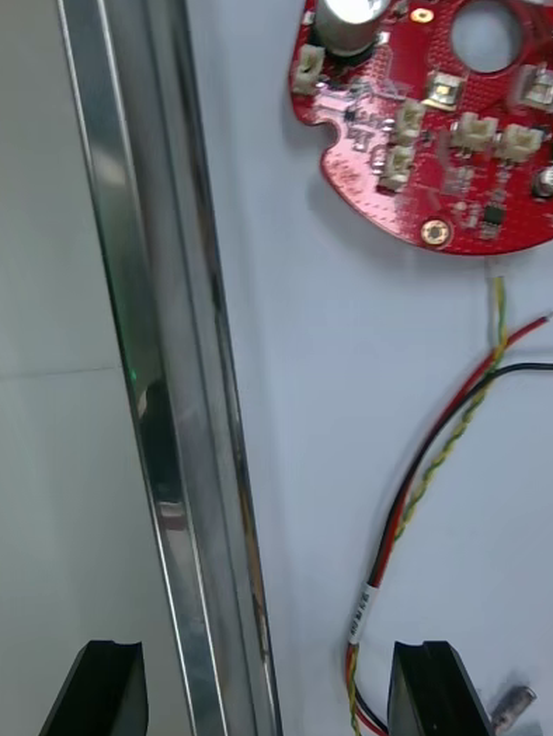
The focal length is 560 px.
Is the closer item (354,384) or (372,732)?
(354,384)

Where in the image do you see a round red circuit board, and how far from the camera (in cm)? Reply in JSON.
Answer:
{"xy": [449, 94], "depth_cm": 13.9}

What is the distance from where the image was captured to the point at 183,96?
0.489 feet

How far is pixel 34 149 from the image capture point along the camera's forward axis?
156 mm

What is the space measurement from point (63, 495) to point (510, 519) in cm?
14.5

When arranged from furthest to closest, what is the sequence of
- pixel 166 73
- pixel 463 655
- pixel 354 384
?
pixel 463 655 > pixel 354 384 > pixel 166 73

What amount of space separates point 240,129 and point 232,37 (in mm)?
23

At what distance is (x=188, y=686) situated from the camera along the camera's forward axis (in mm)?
160

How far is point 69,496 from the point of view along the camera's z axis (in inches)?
7.09

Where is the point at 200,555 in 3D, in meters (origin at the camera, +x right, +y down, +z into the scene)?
(-0.021, 0.052, 0.152)

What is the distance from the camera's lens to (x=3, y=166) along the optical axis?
15.8cm

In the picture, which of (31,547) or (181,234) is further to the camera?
(31,547)

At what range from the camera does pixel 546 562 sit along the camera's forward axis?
17.7 cm

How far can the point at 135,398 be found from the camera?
0.140 metres

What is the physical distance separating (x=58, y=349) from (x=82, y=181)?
0.050 metres

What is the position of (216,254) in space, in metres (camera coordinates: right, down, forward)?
(-0.017, -0.032, 0.159)

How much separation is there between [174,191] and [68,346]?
0.190 feet

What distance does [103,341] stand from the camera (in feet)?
0.551
